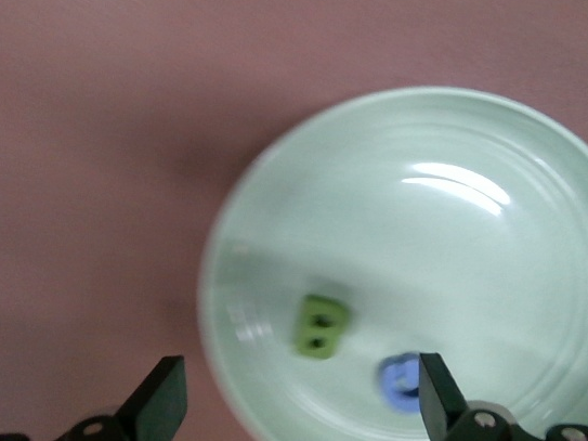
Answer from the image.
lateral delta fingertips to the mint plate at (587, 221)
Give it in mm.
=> 126 to the right
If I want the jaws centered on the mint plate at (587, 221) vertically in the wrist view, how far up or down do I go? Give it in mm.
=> 52 up
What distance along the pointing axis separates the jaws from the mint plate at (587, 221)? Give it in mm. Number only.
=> 26
